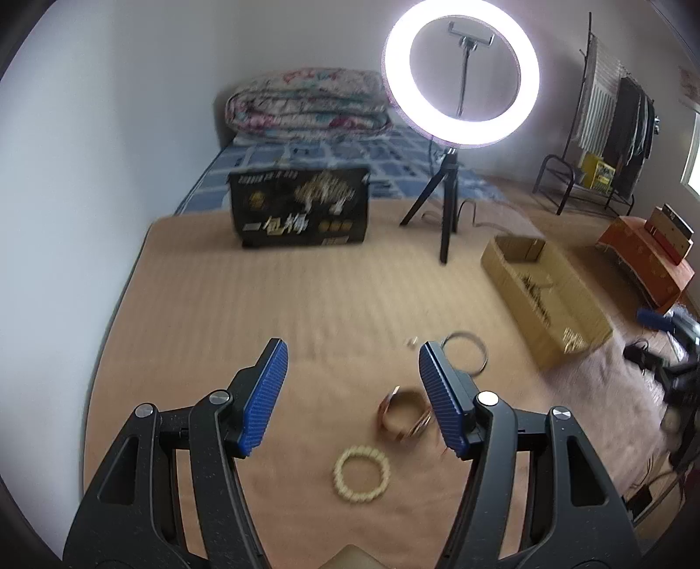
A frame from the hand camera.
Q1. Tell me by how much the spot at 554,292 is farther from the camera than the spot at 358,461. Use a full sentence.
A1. The spot at 554,292 is more remote from the camera than the spot at 358,461 by 19.3 cm.

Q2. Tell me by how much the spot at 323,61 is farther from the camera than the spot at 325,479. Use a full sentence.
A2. The spot at 323,61 is more remote from the camera than the spot at 325,479 by 89.6 cm.

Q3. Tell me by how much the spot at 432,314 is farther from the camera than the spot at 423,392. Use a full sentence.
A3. The spot at 432,314 is more remote from the camera than the spot at 423,392 by 9.4 cm.

